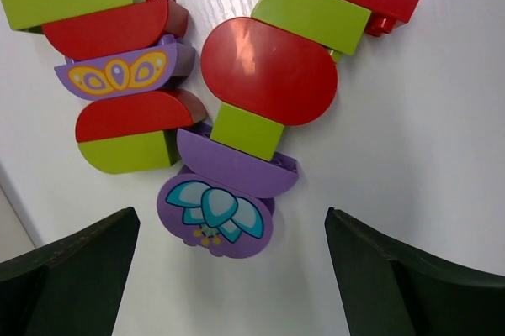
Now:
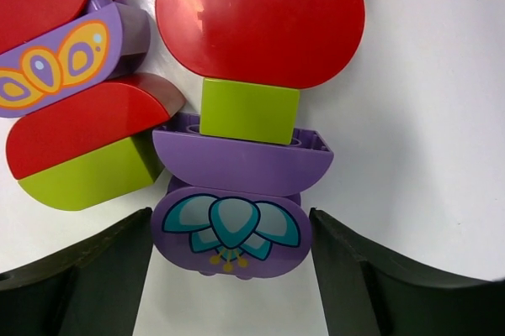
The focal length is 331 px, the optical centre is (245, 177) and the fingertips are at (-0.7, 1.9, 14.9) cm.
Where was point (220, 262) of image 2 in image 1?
[201, 236]
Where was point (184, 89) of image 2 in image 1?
[208, 107]
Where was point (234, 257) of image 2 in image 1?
[211, 235]
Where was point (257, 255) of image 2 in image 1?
[229, 238]
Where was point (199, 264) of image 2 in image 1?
[185, 234]
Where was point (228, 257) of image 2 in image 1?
[207, 234]
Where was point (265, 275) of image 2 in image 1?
[232, 255]
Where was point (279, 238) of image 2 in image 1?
[247, 228]
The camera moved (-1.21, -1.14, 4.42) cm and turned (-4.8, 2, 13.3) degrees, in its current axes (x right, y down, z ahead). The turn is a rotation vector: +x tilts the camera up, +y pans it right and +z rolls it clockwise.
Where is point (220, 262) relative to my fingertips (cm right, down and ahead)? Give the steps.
In image 1: (201, 236)
Lens distortion: small
Corrected for the turn = (201, 236) rotated by (4.8, -2, -13.3) degrees = (201, 218)
Parallax in y = 218 - 262 = -44 px
Pixels from centre = 218 - 177 = 41 px
Depth = (focal length * move down - pixels from centre * move ahead) / parallax = (331 * (-1.14) - 41 * 4.42) / (-44) = (-377.34 - 181.22) / (-44) = -558.56 / (-44) = 12.7 cm
Right of the camera = (x - centre x) * depth / focal length = (220 - 245) * 12.7 / 331 = -1.0 cm
Down from the camera = (y - centre y) * depth / focal length = (262 - 177) * 12.7 / 331 = 3.3 cm
From the fingertips = (right, down, depth) - fingertips = (-1.0, 3.3, 12.7) - (-0.7, 1.9, 14.9) = (-0.3, 1.4, -2.2) cm
Would closing now pinch that exact spot? maybe
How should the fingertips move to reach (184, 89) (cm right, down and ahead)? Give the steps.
In image 1: (208, 107)
Lens distortion: small
Corrected for the turn = (208, 107) rotated by (4.8, -2, -13.3) degrees = (177, 89)
Parallax in x = 177 - 184 = -7 px, too small to triangulate
Depth ≈ 13.3 cm
Right of the camera = (x - centre x) * depth / focal length = (184 - 245) * 13.3 / 331 = -2.5 cm
Down from the camera = (y - centre y) * depth / focal length = (89 - 177) * 13.3 / 331 = -3.5 cm
From the fingertips = (right, down, depth) - fingertips = (-2.5, -3.5, 13.3) - (-0.7, 1.9, 14.9) = (-1.8, -5.4, -1.6) cm
Would closing now pinch that exact spot? no
